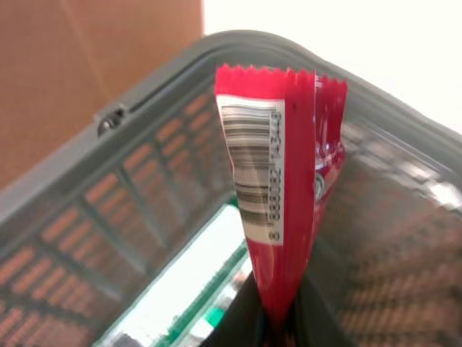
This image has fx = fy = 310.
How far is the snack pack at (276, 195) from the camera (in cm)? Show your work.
Actual size ≈ 5.7 cm
Endpoints: (271, 322), (282, 71)
Size in the image = √((282 − 271)² + (322 − 71)²) = 251 px
Depth = focal length × actual size ÷ size in the image = 310 × 5.7 ÷ 251 = 7.0 cm
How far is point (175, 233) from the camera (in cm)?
39.3
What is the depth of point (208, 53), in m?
0.278
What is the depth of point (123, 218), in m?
0.280
